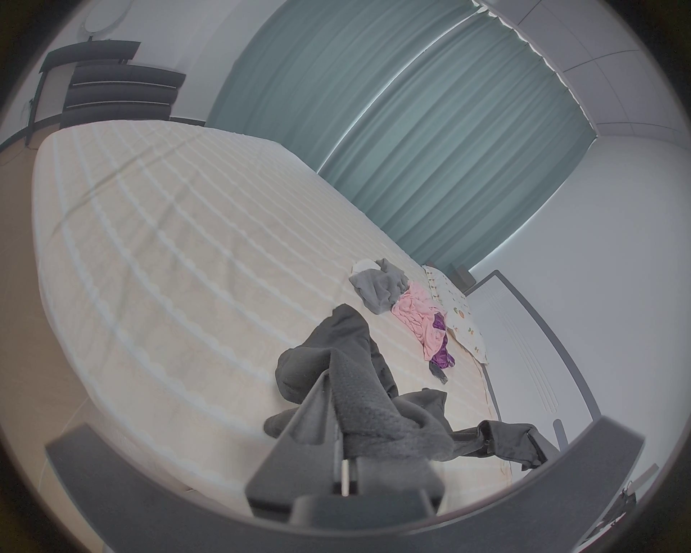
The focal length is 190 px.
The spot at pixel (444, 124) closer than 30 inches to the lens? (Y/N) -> N.
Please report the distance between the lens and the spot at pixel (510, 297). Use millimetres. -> 1002 millimetres.
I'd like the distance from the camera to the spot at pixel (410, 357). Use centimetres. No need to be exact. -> 50 centimetres.
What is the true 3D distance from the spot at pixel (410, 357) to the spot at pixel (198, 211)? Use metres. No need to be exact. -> 0.66 metres.
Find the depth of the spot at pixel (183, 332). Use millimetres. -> 197 millimetres.
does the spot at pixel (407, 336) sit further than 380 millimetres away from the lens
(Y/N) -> Y.
